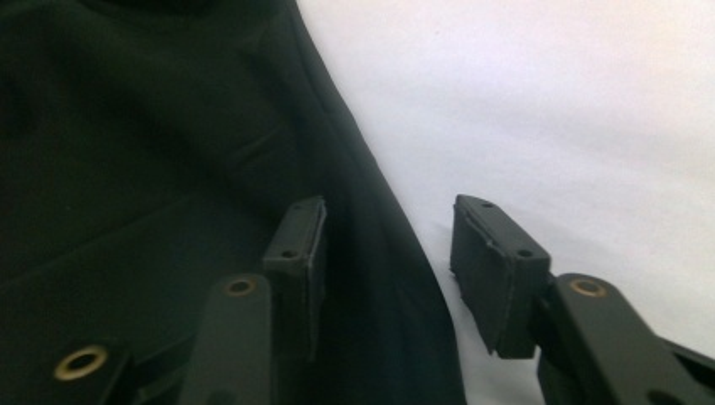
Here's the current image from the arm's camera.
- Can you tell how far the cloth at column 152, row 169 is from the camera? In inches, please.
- Its depth is about 6.5 in.
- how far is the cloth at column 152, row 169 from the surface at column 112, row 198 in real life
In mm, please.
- Best guess: 21 mm.
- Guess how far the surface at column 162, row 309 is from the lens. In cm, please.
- 13.4 cm.
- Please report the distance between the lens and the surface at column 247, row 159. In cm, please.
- Approximately 16.3 cm.
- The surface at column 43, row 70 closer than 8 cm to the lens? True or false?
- False.
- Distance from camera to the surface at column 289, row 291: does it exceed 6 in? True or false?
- False.
